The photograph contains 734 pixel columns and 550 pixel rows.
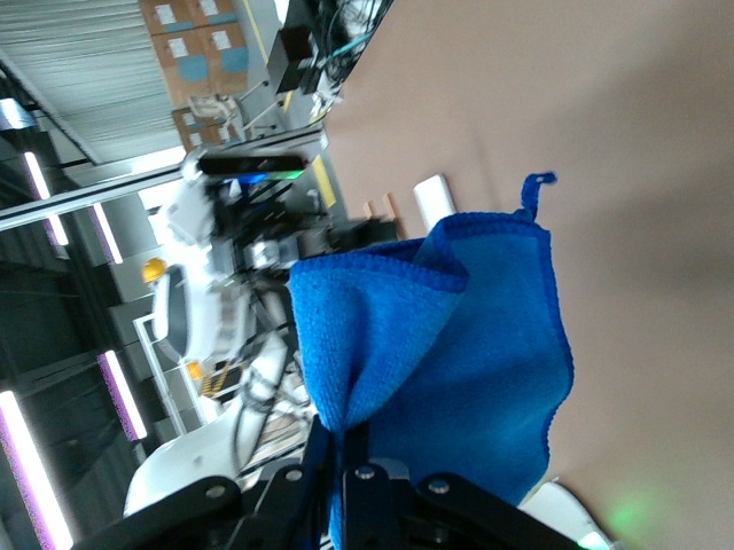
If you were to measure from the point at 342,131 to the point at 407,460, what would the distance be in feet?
3.822

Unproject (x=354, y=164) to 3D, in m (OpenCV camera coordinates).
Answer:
(-0.041, -0.309, 1.219)

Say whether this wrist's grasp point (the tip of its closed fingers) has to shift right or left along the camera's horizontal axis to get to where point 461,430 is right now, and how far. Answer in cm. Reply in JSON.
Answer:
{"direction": "right", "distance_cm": 4.3}

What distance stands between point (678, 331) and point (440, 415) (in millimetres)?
466

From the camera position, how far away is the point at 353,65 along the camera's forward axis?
1035 mm

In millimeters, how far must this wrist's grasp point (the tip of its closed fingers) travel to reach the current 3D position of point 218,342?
242

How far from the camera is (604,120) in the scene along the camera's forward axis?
48.8 cm

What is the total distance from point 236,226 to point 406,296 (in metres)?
0.243

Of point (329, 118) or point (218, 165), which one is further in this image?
point (329, 118)

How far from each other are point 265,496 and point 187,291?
28.3 cm

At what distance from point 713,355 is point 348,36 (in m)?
0.928

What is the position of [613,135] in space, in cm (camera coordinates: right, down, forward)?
(26.8, -15.6, 48.5)

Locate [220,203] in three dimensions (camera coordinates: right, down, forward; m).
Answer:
(-0.117, -0.058, 0.348)

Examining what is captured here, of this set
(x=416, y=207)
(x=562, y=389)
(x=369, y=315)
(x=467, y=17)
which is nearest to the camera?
(x=369, y=315)

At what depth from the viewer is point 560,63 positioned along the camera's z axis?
516 mm

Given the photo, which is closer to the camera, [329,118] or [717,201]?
[717,201]

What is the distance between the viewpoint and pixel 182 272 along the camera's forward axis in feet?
1.165

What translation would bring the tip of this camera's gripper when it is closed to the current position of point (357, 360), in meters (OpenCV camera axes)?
(0.007, -0.033, -0.020)

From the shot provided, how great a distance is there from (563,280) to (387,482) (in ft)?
1.931

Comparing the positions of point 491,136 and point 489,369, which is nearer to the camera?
point 489,369

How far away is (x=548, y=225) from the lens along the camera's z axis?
0.624 m

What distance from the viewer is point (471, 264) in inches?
6.16

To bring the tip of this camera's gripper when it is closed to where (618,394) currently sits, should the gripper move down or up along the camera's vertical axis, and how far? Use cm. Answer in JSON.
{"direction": "down", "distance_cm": 10.3}

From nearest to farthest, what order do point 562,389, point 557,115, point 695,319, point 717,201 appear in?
point 562,389 < point 717,201 < point 695,319 < point 557,115

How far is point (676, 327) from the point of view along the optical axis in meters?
0.492

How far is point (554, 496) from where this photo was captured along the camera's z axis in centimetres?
81.1

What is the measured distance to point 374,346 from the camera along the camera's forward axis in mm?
143
